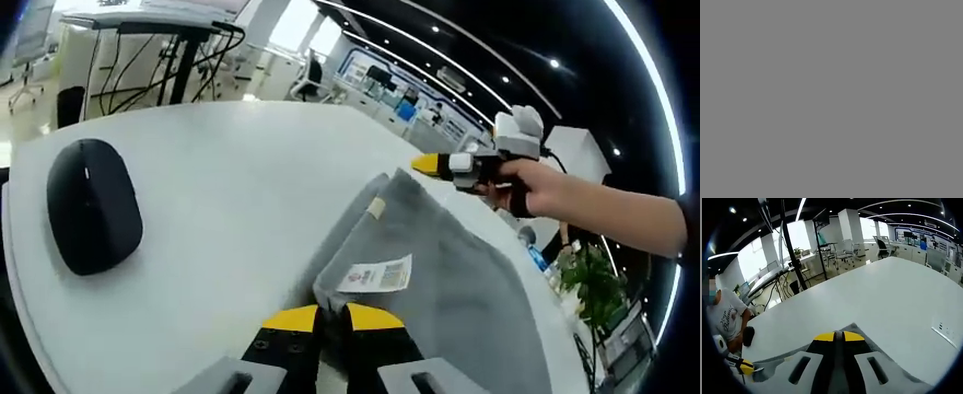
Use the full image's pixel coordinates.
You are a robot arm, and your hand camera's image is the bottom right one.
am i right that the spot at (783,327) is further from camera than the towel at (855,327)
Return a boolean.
True

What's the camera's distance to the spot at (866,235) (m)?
Approximately 4.044 m.

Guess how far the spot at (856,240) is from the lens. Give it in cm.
Approximately 348.4 cm.

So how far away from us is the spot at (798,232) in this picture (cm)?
Approximately 317.7 cm.

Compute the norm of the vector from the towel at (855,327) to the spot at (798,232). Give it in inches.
Approximately 187.0 in.

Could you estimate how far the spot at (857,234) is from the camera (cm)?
Approximately 337.7 cm.

